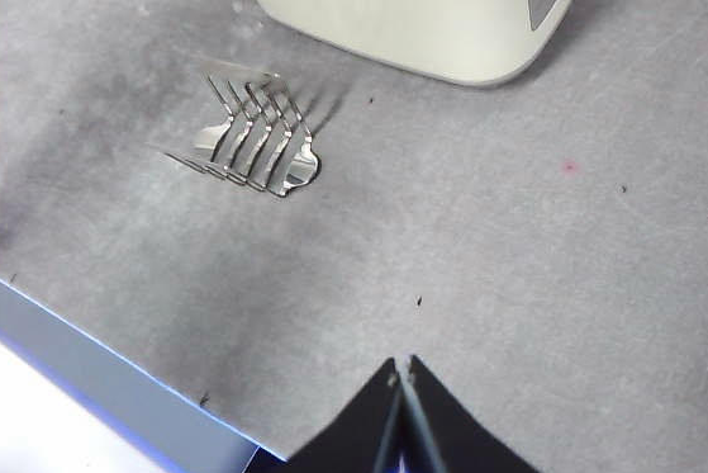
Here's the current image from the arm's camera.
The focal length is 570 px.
Measured against the claw, the rack @ <256, 137> lies left.
The distance from the camera to the rack @ <256, 137> is 45.6 cm.
